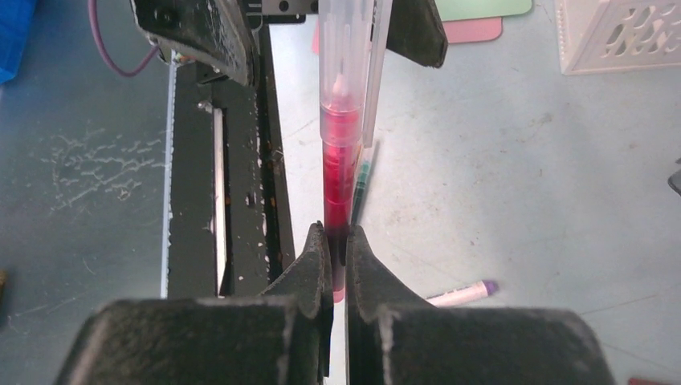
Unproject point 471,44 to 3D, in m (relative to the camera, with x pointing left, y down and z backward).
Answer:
(-0.139, -0.161, -0.373)

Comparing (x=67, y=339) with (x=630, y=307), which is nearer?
(x=630, y=307)

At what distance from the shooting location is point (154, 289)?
375 mm

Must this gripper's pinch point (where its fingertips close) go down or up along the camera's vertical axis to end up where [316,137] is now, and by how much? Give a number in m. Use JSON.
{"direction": "up", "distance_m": 0.079}

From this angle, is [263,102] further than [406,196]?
Yes

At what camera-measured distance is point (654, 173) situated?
0.287 m

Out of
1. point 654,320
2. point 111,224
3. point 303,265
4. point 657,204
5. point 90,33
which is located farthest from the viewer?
point 90,33

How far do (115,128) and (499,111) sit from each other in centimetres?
49.0

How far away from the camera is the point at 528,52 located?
1.157 feet

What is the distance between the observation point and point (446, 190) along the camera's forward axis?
32.9cm

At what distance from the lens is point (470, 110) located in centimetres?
34.9

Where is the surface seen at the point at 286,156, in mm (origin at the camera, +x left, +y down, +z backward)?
(64, -40, -391)

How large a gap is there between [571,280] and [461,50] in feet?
0.825

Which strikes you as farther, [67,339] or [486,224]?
[67,339]

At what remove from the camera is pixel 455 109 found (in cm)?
35.4

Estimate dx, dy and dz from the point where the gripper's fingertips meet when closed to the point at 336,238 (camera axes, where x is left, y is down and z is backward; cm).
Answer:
(0.1, -0.1, 2.6)

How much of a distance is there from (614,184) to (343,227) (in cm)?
28.9

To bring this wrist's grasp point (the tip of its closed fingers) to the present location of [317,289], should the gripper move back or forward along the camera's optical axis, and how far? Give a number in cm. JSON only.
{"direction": "back", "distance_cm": 6.9}

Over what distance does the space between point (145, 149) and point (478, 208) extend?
1.336ft

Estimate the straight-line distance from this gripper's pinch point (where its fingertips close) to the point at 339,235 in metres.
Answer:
0.026

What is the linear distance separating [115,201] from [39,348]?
180 mm

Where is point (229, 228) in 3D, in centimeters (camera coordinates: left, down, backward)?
(12.5, 4.0, -37.8)

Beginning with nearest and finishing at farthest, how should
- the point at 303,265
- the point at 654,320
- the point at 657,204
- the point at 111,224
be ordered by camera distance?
the point at 303,265 < the point at 654,320 < the point at 657,204 < the point at 111,224

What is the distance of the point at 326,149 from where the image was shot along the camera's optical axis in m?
0.097

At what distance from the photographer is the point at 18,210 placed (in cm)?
47.3

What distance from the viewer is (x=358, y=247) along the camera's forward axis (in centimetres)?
11.3

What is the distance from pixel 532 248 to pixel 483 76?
7.11 inches
